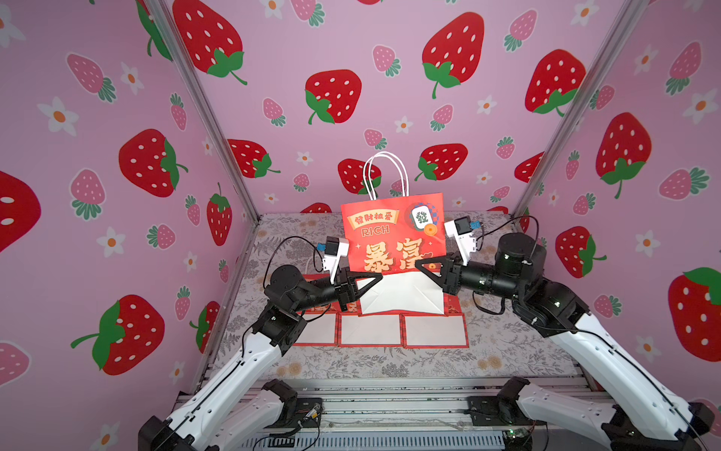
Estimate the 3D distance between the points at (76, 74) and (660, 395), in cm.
110.9
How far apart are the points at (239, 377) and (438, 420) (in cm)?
55.4
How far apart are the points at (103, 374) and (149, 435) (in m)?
0.30
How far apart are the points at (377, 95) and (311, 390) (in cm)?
94.2
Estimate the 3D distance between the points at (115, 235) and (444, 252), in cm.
70.5
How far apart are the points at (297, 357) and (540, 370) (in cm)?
74.3
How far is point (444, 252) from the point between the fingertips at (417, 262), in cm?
6.3
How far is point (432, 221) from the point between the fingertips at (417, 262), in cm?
10.1
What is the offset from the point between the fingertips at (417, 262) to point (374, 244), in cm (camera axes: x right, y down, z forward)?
-9.2, -4.1, -1.6
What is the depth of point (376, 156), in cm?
52.7
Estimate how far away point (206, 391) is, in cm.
43.9
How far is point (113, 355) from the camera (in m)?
0.59
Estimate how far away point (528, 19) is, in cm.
73.4
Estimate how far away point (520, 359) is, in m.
0.85
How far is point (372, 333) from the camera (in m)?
0.89
